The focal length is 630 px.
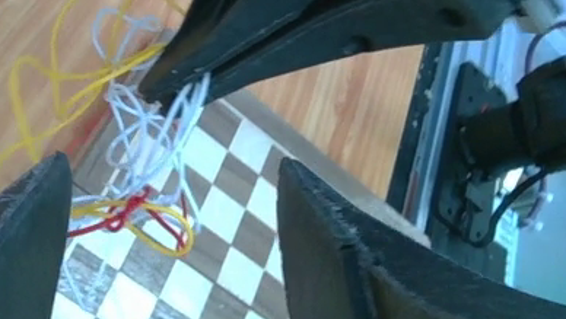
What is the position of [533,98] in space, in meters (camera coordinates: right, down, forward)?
(0.213, -0.055, 0.585)

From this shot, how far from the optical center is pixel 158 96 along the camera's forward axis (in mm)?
226

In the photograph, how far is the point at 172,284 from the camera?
0.395 metres

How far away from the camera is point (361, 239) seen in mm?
100

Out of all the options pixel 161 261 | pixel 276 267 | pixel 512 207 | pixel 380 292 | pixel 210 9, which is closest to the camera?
pixel 380 292

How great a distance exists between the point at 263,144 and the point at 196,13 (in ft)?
0.806

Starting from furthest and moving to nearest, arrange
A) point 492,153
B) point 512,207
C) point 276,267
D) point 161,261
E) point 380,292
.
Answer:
point 512,207 → point 492,153 → point 276,267 → point 161,261 → point 380,292

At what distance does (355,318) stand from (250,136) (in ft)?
1.250

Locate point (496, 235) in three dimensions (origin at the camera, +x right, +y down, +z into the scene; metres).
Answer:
(0.201, 0.071, 0.660)

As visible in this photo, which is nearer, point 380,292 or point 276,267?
point 380,292

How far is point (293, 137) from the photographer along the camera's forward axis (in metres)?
0.496

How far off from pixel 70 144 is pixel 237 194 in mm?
120

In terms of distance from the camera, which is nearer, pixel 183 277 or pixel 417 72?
pixel 183 277

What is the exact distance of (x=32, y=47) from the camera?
0.399 metres

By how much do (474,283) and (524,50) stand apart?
784 millimetres

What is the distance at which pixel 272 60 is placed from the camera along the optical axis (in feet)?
0.695

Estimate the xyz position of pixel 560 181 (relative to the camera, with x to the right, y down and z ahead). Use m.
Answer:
(0.303, 0.021, 0.766)

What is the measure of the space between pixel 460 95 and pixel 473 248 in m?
0.157

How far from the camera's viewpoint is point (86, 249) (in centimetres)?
36.4

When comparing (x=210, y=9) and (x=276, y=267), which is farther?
(x=276, y=267)

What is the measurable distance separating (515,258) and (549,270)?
2.13 inches

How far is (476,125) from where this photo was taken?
25.48 inches

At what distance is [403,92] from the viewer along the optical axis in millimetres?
643
